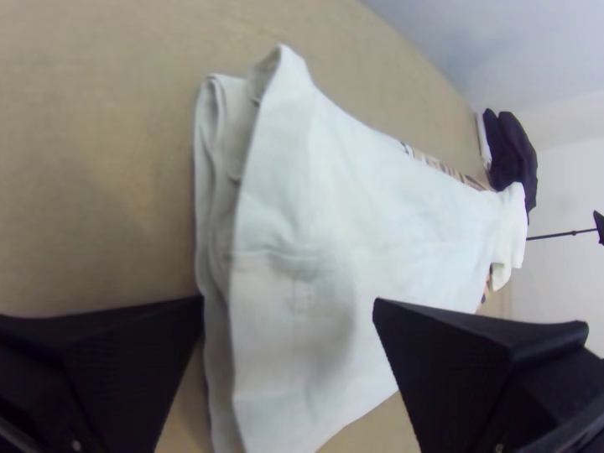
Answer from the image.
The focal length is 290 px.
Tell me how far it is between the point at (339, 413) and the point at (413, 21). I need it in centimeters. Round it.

65 centimeters

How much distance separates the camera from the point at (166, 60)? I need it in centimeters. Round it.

11 centimeters

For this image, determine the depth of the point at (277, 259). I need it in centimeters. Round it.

11 centimeters

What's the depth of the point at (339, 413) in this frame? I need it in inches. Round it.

5 inches

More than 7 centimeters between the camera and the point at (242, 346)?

yep

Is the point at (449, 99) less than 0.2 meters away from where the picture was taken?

nope

